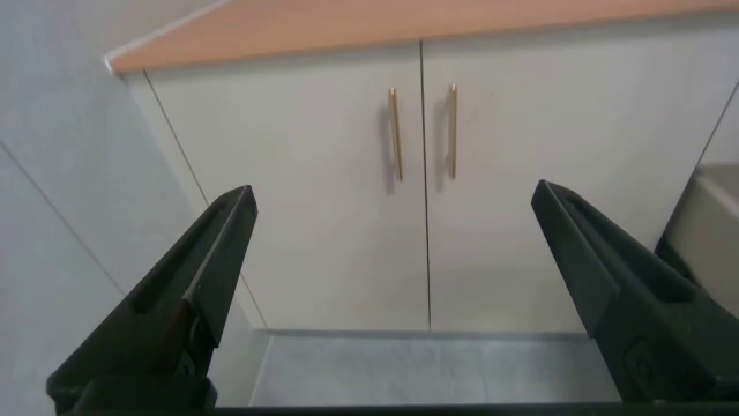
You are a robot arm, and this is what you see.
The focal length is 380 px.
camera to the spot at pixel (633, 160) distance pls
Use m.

0.574 metres

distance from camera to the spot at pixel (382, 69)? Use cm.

51.4 centimetres

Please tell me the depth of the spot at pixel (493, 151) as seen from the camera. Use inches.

23.0 inches

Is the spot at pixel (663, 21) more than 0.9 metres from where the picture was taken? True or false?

False

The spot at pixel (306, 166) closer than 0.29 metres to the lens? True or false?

False

